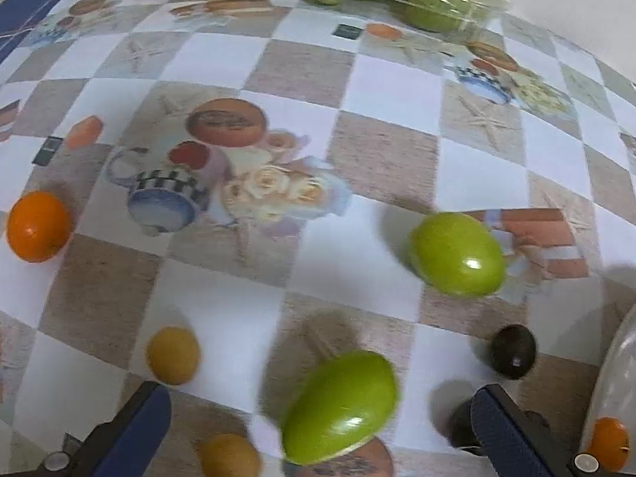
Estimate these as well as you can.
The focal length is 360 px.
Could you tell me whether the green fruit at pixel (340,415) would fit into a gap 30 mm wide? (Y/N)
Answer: N.
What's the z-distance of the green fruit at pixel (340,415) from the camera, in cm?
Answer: The green fruit at pixel (340,415) sits about 12.8 cm away.
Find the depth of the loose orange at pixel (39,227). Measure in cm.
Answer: Close to 14.6 cm.
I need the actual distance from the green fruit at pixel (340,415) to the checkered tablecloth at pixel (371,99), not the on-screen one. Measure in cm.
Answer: They're about 19.1 cm apart.
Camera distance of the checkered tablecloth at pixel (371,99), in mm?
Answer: About 216 mm.
